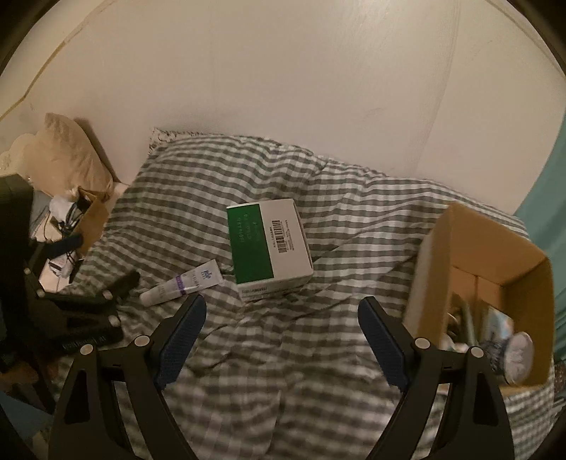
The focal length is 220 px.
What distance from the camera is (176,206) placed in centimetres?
28.7

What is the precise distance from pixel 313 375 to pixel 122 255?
0.991 ft

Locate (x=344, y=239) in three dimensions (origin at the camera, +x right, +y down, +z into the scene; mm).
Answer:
(82, 3, 285)

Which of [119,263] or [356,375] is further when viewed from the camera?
[119,263]

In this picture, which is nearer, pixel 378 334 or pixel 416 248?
pixel 378 334

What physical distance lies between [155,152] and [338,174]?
0.348 m

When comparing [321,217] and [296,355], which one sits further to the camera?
[321,217]

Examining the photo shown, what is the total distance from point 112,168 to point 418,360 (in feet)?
2.777

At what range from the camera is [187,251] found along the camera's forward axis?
27.7 centimetres

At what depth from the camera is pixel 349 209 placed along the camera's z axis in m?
0.301

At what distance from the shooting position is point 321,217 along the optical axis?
11.86 inches

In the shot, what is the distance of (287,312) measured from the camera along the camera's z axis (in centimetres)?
23.9

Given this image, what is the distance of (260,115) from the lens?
0.343 m

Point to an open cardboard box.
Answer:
(495, 262)

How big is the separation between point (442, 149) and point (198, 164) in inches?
16.21

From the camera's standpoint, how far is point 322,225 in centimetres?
29.6

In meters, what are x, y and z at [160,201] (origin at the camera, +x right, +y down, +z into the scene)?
(-0.184, -0.053, 0.288)

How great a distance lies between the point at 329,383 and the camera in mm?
162
